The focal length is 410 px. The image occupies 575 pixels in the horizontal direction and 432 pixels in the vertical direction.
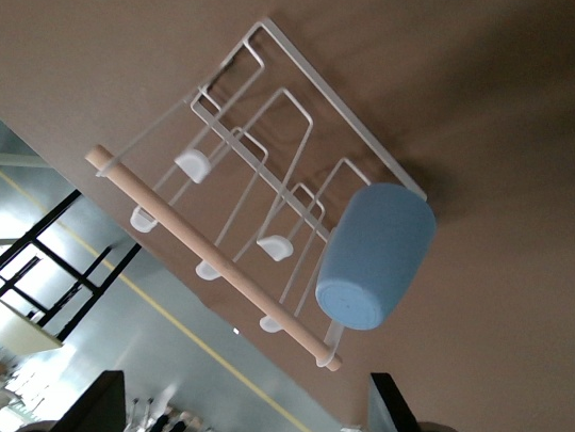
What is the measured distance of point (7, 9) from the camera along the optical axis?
1.454 ft

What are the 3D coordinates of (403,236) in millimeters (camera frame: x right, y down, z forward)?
(83, 15, 300)

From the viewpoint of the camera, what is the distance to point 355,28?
318 millimetres

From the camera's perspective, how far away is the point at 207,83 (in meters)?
0.405

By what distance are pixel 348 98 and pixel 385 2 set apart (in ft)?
0.271

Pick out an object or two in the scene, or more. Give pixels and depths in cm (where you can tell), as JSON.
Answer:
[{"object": "white wire rack", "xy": [294, 54]}, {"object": "light blue cup", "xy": [375, 256], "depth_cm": 29.0}]

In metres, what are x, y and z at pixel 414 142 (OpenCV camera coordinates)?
(0.111, -0.064, 0.365)

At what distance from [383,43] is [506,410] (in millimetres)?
555

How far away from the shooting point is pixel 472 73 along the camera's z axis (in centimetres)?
30.8

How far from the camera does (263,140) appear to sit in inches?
16.98

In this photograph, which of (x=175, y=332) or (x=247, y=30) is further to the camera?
(x=175, y=332)

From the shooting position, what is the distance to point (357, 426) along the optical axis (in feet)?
2.805

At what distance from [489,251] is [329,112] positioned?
0.691 feet

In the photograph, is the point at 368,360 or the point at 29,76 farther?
the point at 368,360

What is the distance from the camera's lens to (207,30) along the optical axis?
0.368 m

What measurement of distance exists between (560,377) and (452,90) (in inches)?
15.66

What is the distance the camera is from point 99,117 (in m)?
0.508

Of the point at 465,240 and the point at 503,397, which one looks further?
the point at 503,397
